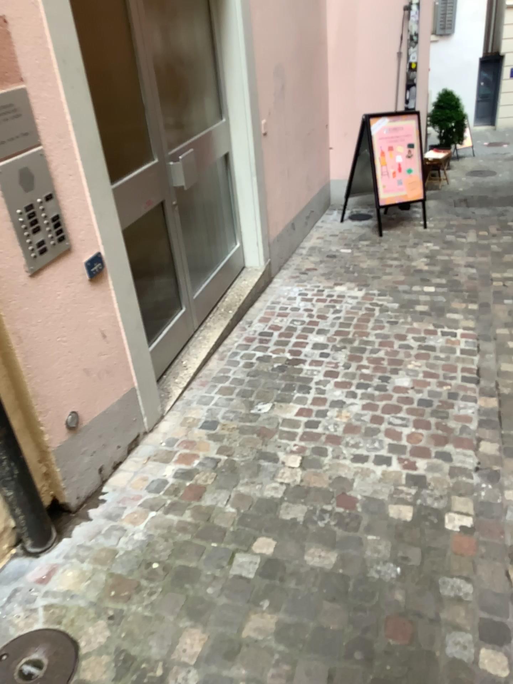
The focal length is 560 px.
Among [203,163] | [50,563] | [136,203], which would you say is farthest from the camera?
[203,163]

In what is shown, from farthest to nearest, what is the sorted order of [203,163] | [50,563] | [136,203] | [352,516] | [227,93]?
1. [227,93]
2. [203,163]
3. [136,203]
4. [352,516]
5. [50,563]

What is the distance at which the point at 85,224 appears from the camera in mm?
2145

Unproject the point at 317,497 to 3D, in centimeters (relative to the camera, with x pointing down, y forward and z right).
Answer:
(65, 226, 25)

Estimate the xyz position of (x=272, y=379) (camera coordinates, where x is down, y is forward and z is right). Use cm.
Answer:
(25, 319, 10)

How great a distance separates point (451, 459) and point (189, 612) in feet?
4.22

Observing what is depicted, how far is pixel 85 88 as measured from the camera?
2.03m

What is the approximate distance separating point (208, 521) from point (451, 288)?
9.58 feet

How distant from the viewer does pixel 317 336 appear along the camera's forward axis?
12.0 feet

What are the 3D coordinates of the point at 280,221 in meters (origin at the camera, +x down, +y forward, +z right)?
(-0.97, 4.87, 0.22)

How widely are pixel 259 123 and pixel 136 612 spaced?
11.0 feet

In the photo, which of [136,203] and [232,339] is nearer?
[136,203]

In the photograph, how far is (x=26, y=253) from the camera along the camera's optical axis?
184 centimetres

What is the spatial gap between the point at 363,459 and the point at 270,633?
96 centimetres

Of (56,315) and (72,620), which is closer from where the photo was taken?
(72,620)

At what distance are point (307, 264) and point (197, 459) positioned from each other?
8.87ft

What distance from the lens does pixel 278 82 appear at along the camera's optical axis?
4.46 meters

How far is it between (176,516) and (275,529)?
39cm

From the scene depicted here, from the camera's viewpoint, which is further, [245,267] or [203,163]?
[245,267]

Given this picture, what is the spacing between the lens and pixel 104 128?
2236 millimetres

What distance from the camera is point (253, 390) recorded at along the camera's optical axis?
3.09 meters

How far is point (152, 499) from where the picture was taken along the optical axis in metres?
2.28

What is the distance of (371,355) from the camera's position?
133 inches
